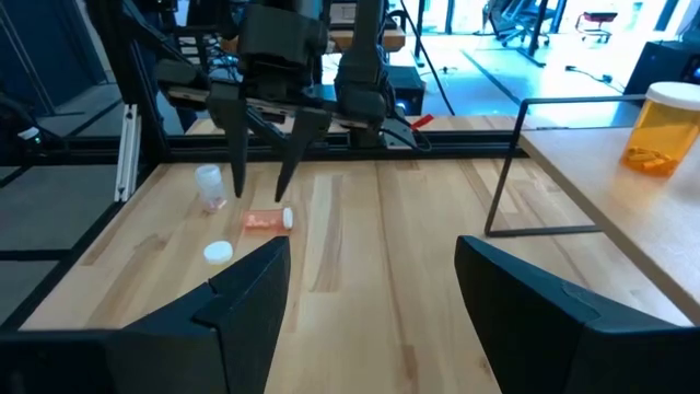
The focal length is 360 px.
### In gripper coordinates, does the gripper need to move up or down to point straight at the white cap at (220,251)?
The gripper should go down.

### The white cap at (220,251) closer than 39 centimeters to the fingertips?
yes

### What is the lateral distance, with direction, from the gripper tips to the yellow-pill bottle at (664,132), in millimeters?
From here, 238 millimeters to the right.

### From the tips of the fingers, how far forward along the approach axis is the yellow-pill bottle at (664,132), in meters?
The yellow-pill bottle at (664,132): 0.180 meters.

